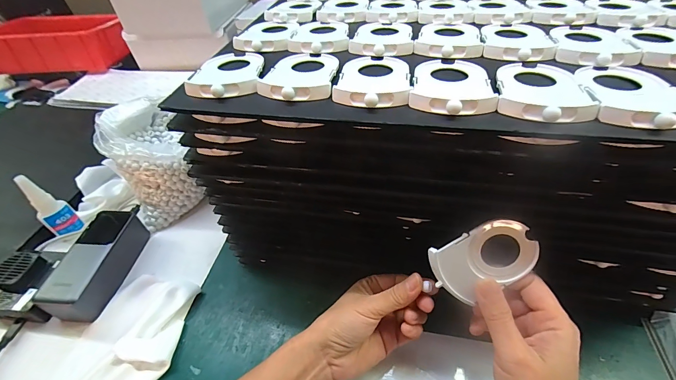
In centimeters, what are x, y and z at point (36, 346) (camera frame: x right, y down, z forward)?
(-33.5, 17.4, 35.9)

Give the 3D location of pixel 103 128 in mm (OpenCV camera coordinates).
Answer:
(-319, -84, 440)

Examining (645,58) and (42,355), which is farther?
(42,355)

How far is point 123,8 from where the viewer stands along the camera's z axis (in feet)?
2.17

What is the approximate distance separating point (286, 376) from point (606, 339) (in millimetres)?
322

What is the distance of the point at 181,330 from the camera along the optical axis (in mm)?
361

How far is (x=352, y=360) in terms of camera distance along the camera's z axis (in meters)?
0.28

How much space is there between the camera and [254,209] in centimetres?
34.4

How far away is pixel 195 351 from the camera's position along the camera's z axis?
0.35 m

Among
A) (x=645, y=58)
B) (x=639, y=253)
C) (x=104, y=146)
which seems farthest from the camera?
(x=104, y=146)

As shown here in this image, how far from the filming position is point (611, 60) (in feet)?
0.83

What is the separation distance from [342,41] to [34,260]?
1.449 ft

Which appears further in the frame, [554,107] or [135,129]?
[135,129]

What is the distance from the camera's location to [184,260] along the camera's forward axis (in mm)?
425

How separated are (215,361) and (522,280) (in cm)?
31.0

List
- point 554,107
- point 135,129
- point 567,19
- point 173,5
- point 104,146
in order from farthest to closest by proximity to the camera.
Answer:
point 173,5 → point 135,129 → point 104,146 → point 567,19 → point 554,107

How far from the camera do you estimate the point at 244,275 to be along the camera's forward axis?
0.41 m

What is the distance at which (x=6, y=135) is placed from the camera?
2.139 feet

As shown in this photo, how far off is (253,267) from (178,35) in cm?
56.3

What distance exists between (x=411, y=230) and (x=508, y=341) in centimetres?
12.0

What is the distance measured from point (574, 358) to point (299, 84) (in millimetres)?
282

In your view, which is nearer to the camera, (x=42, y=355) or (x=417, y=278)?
(x=417, y=278)

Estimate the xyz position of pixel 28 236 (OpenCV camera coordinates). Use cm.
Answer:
(-43.1, 6.5, 45.0)
